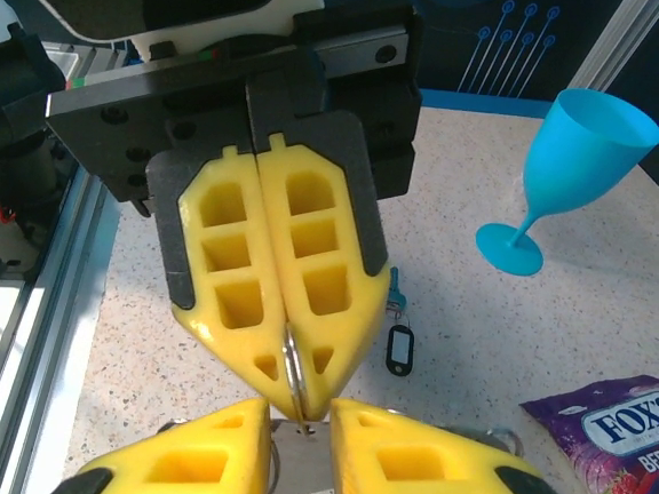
- To push the black tag at (401, 344) away from the gripper, which side of it should your hand go on, left or right, as seen from the camera?
= left
- On the horizontal interval spanning the centers of the black tag at (401, 344) and the snack packet at (604, 424), which end, right or left, is the black tag at (401, 344) at?
= left
- Should a person facing the camera turn right to look at the snack packet at (604, 424)?
= no
